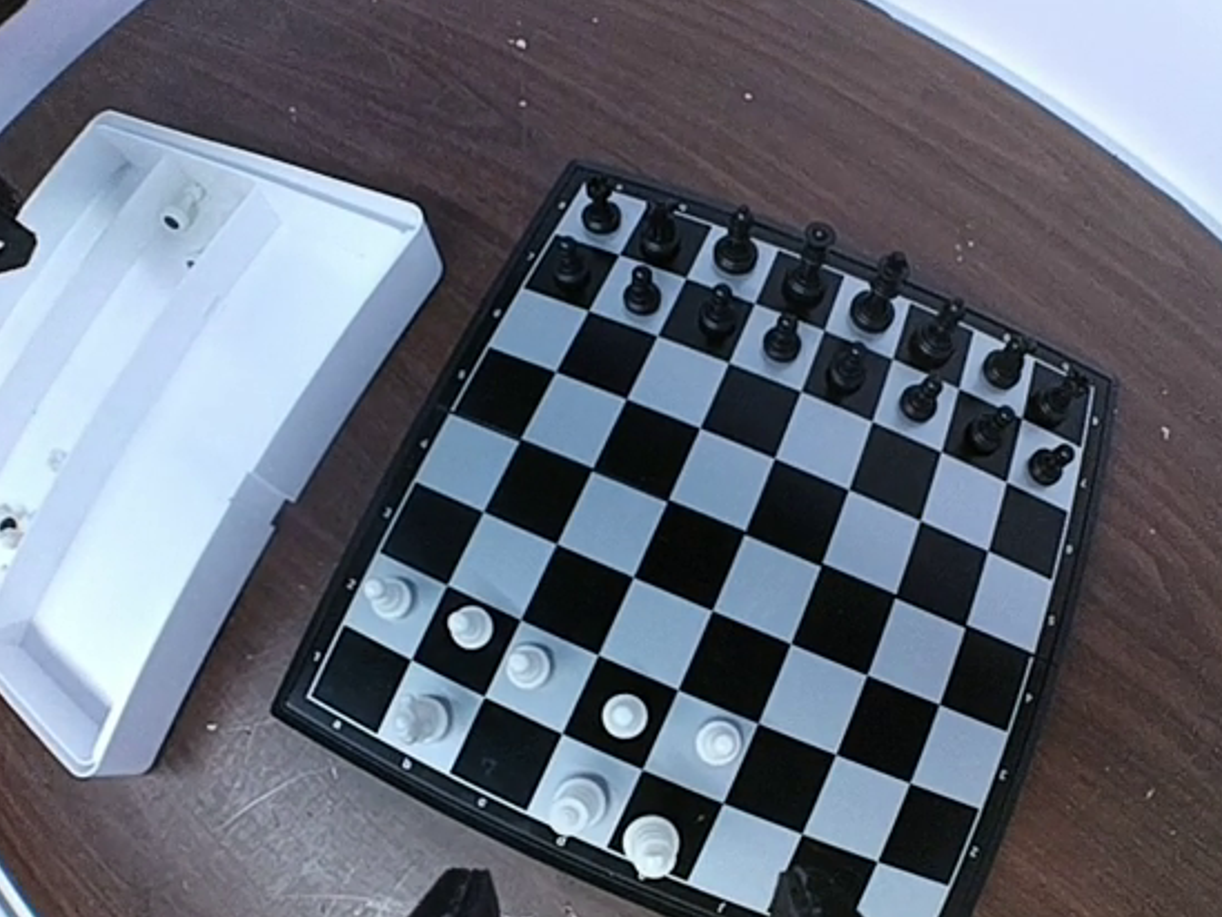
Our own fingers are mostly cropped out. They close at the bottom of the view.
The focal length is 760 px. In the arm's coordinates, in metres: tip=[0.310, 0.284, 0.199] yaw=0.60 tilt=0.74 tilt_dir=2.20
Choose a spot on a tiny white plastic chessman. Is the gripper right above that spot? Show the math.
Tiny white plastic chessman: at (651, 840)
Going straight down, the gripper lands at: (646, 814)
Offset right in the image ≈ 0.001 m
Offset up in the image ≈ -0.009 m
Image right, in the arm's axes = (cos(yaw), sin(yaw)) = (cos(0.60), sin(0.60)) = (0.825, 0.565)
Image up, in the arm's axes = (-sin(yaw), cos(yaw)) = (-0.565, 0.825)
Move = offset right × image right + offset up × image up = 0.001 × (0.825, 0.565) + (-0.009) × (-0.565, 0.825) = (0.006, -0.007) m
Goal = tip + move = (0.310, 0.284) + (0.006, -0.007) = (0.316, 0.277) m
Length of the move = √(0.006² + (-0.007)²) = 0.009 m
Lined up (within 0.02 m)? 0.009 < 0.02, so yes
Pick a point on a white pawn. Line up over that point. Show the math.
White pawn: at (582, 800)
Going straight down, the gripper lands at: (646, 814)
Offset right in the image ≈ -0.023 m
Offset up in the image ≈ 0.006 m
Image right, in the arm's axes = (cos(yaw), sin(yaw)) = (cos(0.60), sin(0.60)) = (0.825, 0.565)
Image up, in the arm's axes = (-sin(yaw), cos(yaw)) = (-0.565, 0.825)
Move = offset right × image right + offset up × image up = -0.023 × (0.825, 0.565) + 0.006 × (-0.565, 0.825) = (-0.022, -0.008) m
Goal = tip + move = (0.310, 0.284) + (-0.022, -0.008) = (0.288, 0.276) m
Length of the move = √((-0.022)² + (-0.008)²) = 0.023 m
Lined up to begin with (within 0.02 m)? 0.023 ≥ 0.02, so no
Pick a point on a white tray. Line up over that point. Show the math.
White tray: at (132, 395)
Going straight down, the gripper lands at: (646, 814)
Offset right in the image ≈ -0.242 m
Offset up in the image ≈ 0.174 m
Image right, in the arm's axes = (cos(yaw), sin(yaw)) = (cos(0.60), sin(0.60)) = (0.825, 0.565)
Image up, in the arm's axes = (-sin(yaw), cos(yaw)) = (-0.565, 0.825)
Move = offset right × image right + offset up × image up = -0.242 × (0.825, 0.565) + 0.174 × (-0.565, 0.825) = (-0.298, 0.007) m
Goal = tip + move = (0.310, 0.284) + (-0.298, 0.007) = (0.012, 0.291) m
Length of the move = √((-0.298)² + 0.007²) = 0.298 m
Lined up to begin with (within 0.02 m)? 0.298 ≥ 0.02, so no
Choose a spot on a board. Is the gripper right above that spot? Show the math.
Board: at (726, 539)
Going straight down, the gripper lands at: (646, 814)
Offset right in the image ≈ 0.031 m
Offset up in the image ≈ 0.101 m
Image right, in the arm's axes = (cos(yaw), sin(yaw)) = (cos(0.60), sin(0.60)) = (0.825, 0.565)
Image up, in the arm's axes = (-sin(yaw), cos(yaw)) = (-0.565, 0.825)
Move = offset right × image right + offset up × image up = 0.031 × (0.825, 0.565) + 0.101 × (-0.565, 0.825) = (-0.031, 0.101) m
Goal = tip + move = (0.310, 0.284) + (-0.031, 0.101) = (0.279, 0.385) m
Length of the move = √((-0.031)² + 0.101²) = 0.106 m
Lined up (within 0.02 m)? 0.106 ≥ 0.02, so no
